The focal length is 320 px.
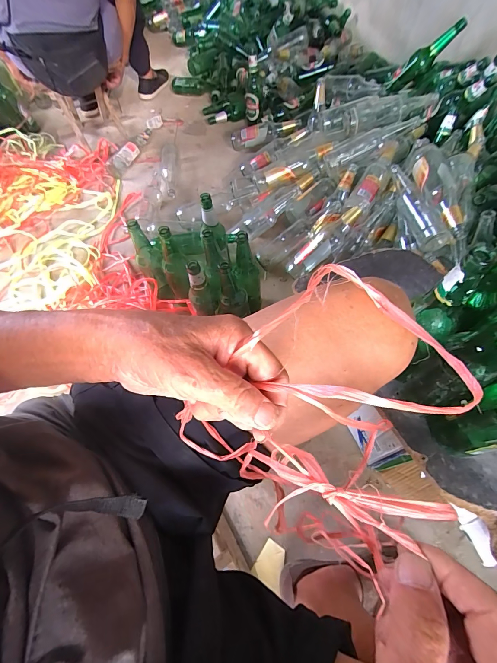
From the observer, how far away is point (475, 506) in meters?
0.457

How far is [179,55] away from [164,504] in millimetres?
2745

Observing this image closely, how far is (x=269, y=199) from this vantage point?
101.6 cm

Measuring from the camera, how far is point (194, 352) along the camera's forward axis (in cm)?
20.1

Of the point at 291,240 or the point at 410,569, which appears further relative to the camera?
the point at 291,240

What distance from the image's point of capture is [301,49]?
1.547 m

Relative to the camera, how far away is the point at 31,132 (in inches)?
56.77

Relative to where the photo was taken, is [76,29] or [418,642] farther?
[76,29]

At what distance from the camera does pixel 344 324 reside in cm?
29.1

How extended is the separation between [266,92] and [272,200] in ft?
2.579

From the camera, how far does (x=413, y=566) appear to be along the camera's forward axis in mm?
179

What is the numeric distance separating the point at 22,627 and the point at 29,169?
5.033ft

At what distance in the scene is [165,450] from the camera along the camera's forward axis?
0.302 m

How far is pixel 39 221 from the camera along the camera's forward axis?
1.173m

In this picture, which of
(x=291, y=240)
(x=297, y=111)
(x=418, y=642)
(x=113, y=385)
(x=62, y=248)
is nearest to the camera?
(x=418, y=642)

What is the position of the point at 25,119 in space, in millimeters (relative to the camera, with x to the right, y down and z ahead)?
(-1015, -968, 1459)

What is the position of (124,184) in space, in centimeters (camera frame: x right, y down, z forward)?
(-49.4, -58.5, 127.3)

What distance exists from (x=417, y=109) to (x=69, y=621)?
4.567 feet

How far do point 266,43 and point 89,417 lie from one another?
85.35 inches

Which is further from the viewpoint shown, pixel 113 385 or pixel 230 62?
pixel 230 62

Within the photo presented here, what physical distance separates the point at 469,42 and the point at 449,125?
1.485 ft

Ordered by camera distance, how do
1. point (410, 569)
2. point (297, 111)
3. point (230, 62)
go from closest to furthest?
point (410, 569) → point (297, 111) → point (230, 62)

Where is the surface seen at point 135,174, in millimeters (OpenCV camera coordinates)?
(-459, -637, 1301)
